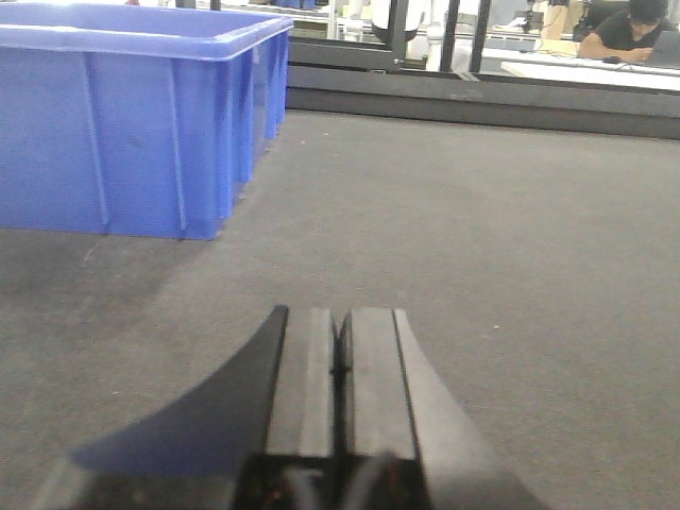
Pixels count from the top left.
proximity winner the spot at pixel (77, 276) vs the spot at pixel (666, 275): the spot at pixel (77, 276)
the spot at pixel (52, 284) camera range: 38.6 cm
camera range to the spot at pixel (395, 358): 9.6 cm
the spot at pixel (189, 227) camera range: 46.0 cm
